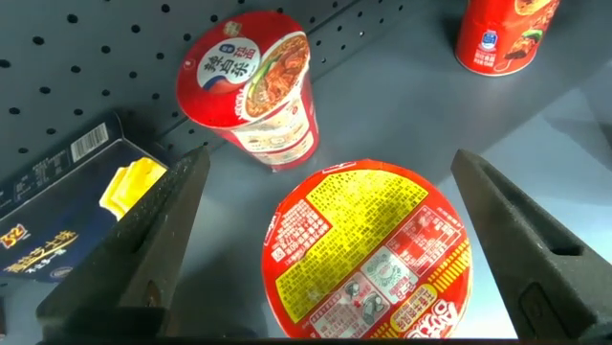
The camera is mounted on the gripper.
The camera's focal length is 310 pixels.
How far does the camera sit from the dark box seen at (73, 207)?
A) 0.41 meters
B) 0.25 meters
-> B)
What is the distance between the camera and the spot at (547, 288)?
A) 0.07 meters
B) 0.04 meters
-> A)
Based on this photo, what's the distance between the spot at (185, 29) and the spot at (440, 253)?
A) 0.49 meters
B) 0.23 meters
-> B)
